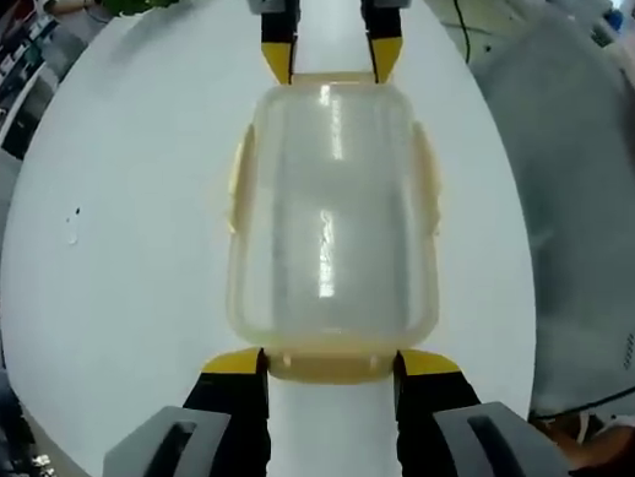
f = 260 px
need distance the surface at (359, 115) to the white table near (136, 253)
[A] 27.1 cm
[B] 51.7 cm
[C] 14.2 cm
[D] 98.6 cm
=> [A] 27.1 cm
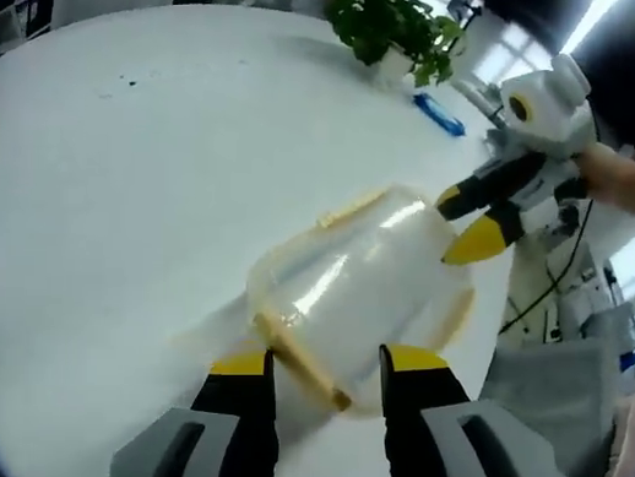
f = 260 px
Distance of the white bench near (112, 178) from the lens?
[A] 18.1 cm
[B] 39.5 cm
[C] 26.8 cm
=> [A] 18.1 cm
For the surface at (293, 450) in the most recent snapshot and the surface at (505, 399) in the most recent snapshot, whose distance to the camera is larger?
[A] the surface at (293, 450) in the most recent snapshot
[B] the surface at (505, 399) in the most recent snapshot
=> [B] the surface at (505, 399) in the most recent snapshot
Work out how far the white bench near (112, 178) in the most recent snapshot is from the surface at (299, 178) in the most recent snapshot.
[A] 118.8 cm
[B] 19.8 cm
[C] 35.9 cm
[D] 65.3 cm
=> [B] 19.8 cm
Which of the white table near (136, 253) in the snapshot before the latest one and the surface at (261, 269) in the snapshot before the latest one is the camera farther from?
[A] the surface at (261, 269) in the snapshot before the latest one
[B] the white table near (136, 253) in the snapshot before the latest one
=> [B] the white table near (136, 253) in the snapshot before the latest one
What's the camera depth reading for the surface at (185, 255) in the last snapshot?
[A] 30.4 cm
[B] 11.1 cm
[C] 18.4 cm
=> [C] 18.4 cm
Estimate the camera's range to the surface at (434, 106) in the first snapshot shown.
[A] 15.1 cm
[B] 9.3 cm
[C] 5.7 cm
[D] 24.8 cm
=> [D] 24.8 cm
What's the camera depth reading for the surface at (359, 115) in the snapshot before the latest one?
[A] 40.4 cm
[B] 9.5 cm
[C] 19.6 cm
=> [C] 19.6 cm
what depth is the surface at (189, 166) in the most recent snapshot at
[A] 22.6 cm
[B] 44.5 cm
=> [A] 22.6 cm
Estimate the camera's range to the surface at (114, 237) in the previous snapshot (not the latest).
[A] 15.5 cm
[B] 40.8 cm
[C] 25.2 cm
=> [C] 25.2 cm
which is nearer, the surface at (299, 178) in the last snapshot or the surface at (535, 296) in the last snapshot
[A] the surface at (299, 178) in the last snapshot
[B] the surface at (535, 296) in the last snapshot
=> [A] the surface at (299, 178) in the last snapshot
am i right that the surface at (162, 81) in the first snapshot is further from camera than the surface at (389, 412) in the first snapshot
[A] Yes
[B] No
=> [A] Yes
